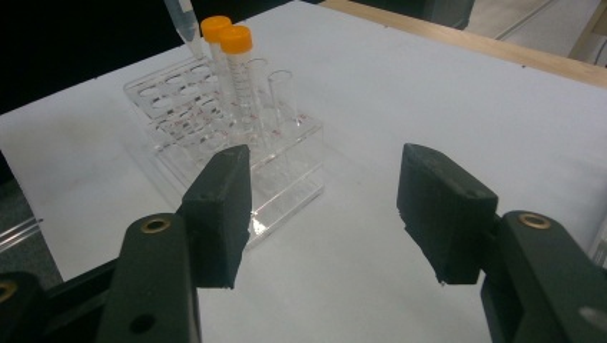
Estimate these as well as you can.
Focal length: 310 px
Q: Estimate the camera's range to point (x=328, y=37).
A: The camera is 46.1 cm from point (x=328, y=37).
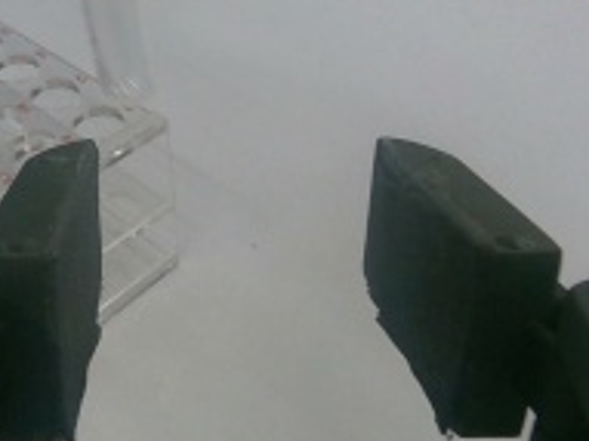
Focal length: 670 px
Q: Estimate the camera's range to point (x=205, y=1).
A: The camera is 40.6 cm from point (x=205, y=1).
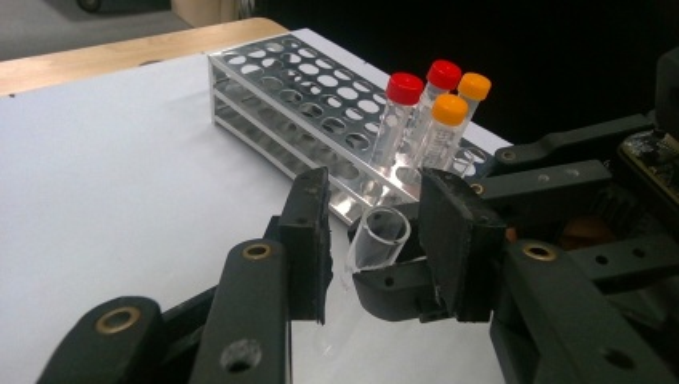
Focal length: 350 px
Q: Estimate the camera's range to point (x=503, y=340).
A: The camera is 7.2 cm from point (x=503, y=340).
